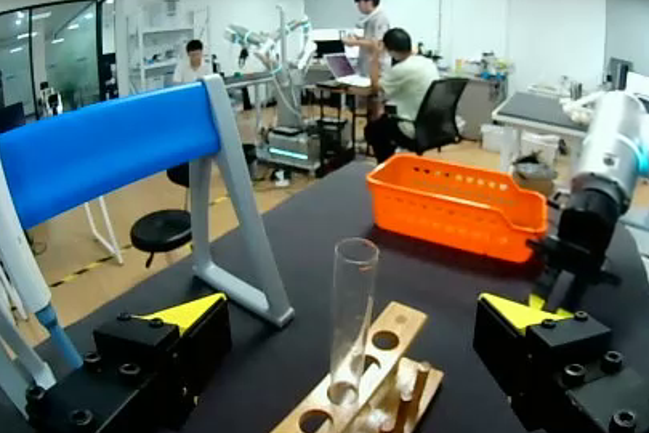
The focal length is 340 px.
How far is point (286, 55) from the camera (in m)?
2.883
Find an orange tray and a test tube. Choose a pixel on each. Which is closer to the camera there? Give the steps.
Orange tray: pixel (463, 207), depth ≈ 46.9 cm
Test tube: pixel (356, 255), depth ≈ 16.0 cm
Depths: 16.0 < 46.9
Closer to the camera: test tube
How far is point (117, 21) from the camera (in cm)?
352.5
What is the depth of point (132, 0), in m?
3.420
